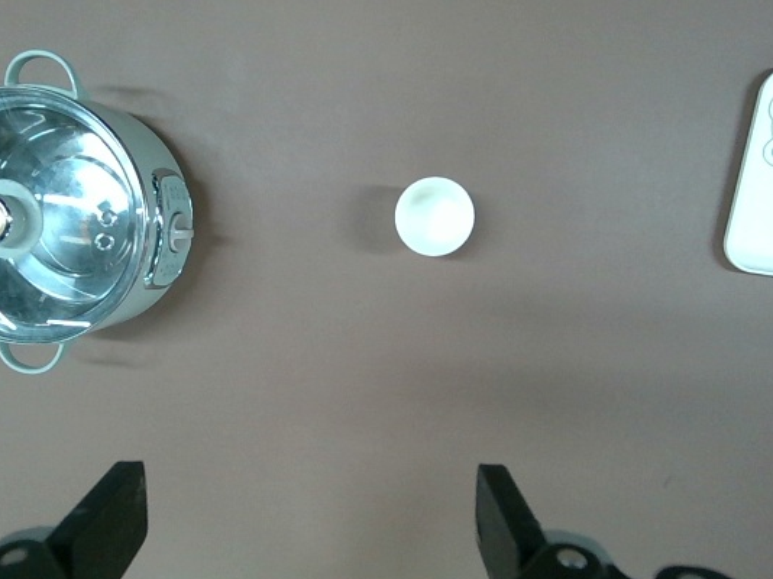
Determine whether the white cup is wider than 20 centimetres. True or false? false
